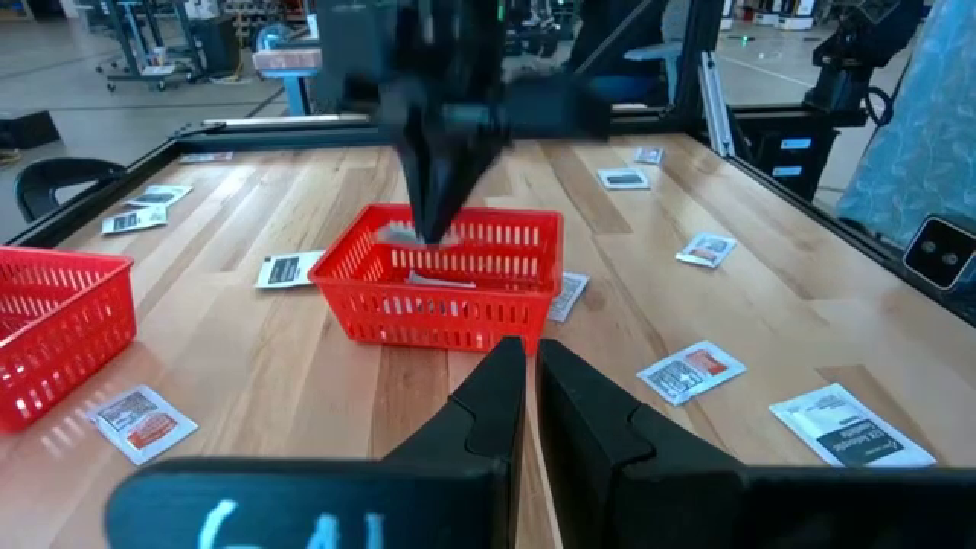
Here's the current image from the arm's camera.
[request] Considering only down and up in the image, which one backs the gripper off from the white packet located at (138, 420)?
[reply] up
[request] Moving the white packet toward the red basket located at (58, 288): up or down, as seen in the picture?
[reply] up
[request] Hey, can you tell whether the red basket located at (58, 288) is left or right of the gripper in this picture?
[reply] left
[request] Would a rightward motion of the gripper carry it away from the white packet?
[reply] yes
